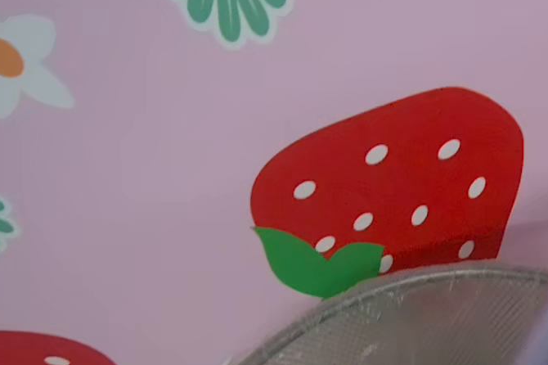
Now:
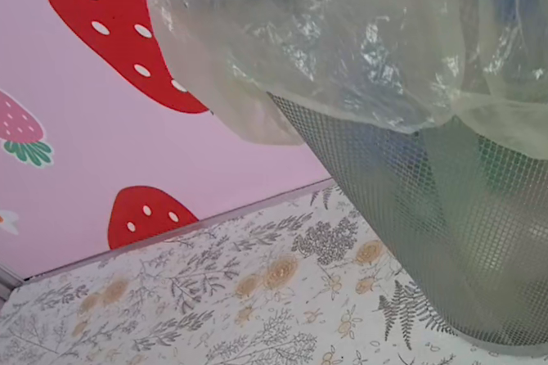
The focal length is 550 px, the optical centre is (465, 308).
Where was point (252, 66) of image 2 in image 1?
out of view
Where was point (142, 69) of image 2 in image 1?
out of view
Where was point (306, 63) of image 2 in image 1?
out of view
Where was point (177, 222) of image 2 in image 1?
out of view
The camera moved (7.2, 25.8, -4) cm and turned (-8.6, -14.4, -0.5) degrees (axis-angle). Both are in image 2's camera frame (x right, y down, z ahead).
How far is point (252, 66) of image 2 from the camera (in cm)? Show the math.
Same point in image 1: out of view, so can't triangulate
Depth by eye ≈ 21.9 cm
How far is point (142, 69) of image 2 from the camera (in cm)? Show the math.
Same point in image 1: out of view, so can't triangulate
Depth by eye ≈ 58.5 cm
